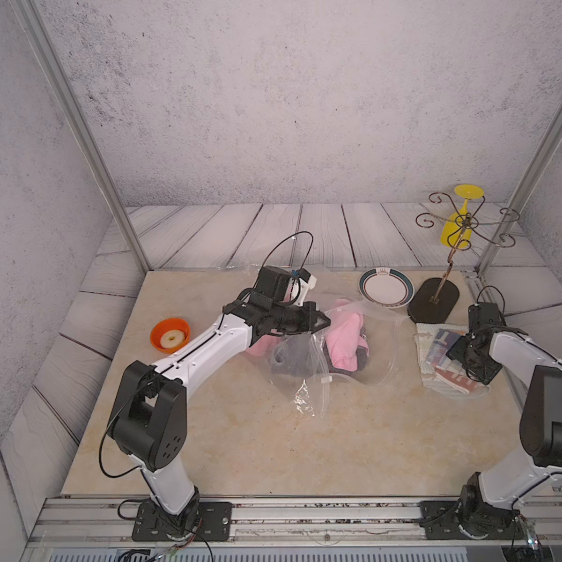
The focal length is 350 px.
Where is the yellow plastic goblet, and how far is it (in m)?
(457, 230), 0.891 m
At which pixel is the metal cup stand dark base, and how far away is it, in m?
(440, 296), 1.111 m
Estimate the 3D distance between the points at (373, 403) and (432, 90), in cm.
78.5
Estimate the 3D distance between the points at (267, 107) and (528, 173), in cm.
73.6
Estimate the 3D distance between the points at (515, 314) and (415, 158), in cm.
58.0
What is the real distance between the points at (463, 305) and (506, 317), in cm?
15.4
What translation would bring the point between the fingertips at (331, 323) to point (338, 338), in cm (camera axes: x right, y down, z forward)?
2.4, 4.1, 5.7
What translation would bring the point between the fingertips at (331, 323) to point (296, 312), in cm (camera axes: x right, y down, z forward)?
-8.4, -3.1, -7.9
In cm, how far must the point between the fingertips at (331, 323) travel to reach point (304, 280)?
12.7
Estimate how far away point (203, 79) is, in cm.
82.6
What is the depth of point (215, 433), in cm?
87.5
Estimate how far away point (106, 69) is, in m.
0.81
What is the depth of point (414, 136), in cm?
93.0
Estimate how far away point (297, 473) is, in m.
0.81
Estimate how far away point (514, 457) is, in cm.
56.2
